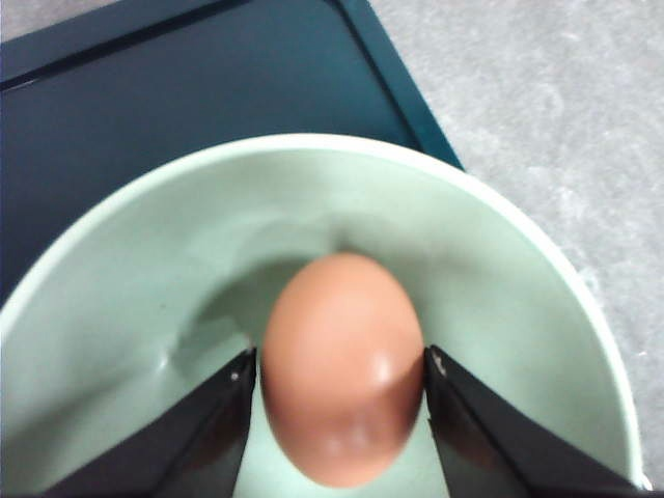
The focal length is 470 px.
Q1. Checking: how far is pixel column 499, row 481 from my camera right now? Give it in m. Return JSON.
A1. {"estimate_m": 0.079}

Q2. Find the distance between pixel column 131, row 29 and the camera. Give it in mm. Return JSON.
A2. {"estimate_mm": 156}

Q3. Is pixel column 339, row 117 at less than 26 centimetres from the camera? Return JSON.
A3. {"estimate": true}

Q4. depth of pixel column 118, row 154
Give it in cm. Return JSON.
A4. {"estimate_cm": 15.2}

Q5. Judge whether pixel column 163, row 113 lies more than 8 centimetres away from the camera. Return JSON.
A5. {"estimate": true}

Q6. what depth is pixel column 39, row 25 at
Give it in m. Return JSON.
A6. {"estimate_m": 0.158}

